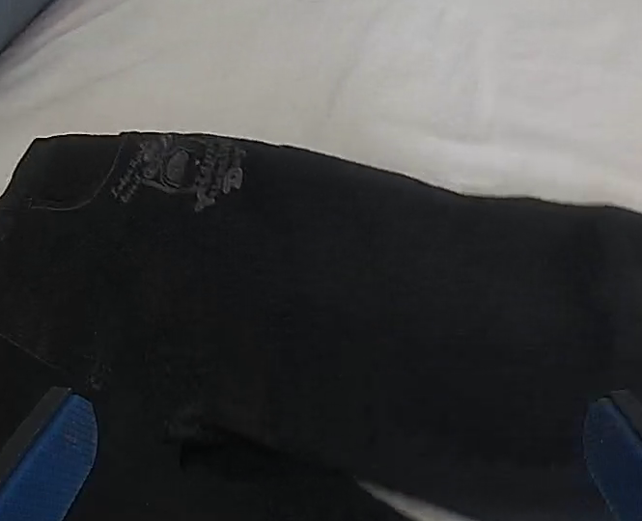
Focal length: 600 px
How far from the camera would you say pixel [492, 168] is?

47.1 centimetres.

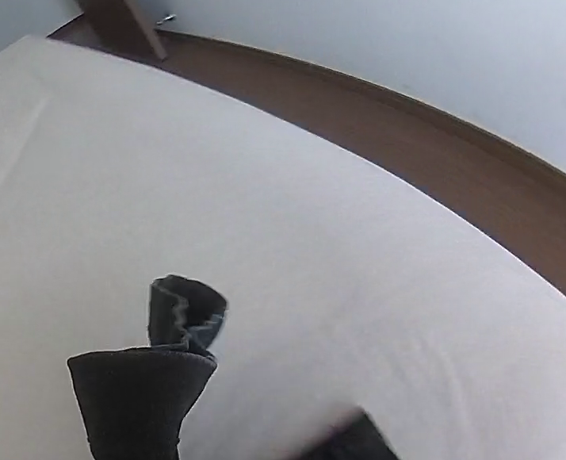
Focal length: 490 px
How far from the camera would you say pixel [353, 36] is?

137.6 centimetres.

